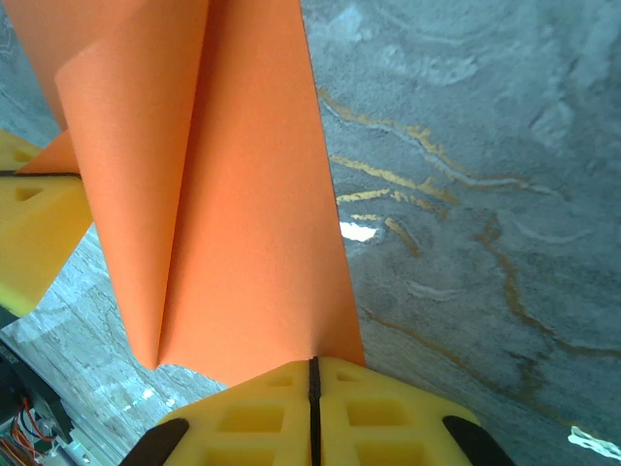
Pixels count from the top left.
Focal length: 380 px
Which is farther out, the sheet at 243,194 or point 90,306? point 90,306
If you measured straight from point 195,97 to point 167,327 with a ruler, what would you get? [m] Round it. 0.09
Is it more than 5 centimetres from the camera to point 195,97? yes
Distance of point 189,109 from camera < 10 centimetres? yes
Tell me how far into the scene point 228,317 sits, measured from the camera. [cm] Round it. 11
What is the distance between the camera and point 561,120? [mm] 46
